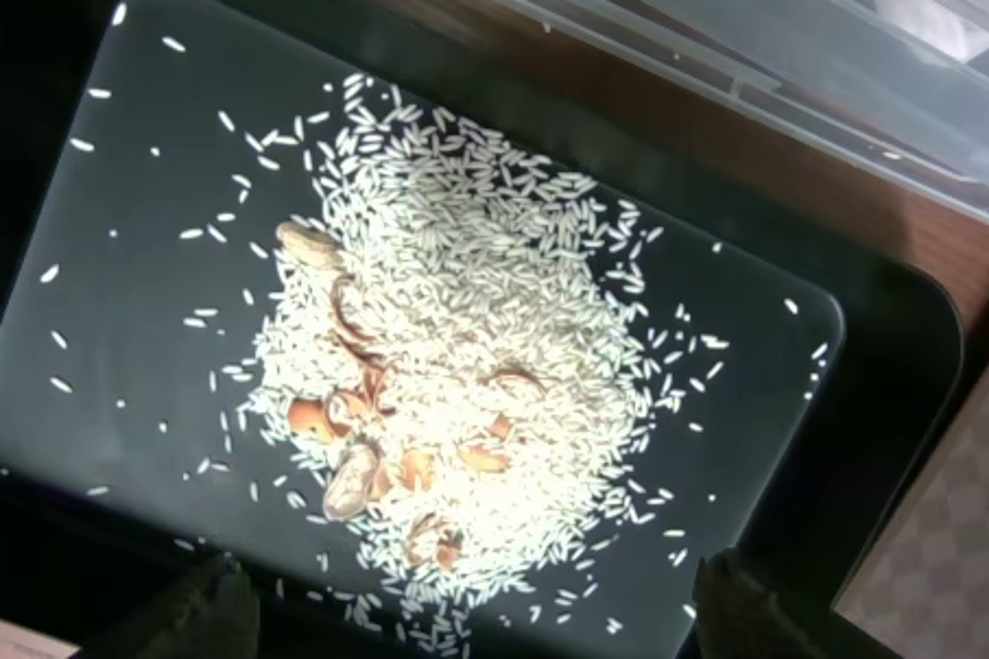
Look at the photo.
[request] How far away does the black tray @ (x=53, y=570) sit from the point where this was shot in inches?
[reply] The camera is 8.3 in from the black tray @ (x=53, y=570).
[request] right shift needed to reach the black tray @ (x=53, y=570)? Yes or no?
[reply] No
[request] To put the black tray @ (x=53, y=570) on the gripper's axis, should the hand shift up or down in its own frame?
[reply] In the gripper's own frame, the vertical direction toward the black tray @ (x=53, y=570) is down.
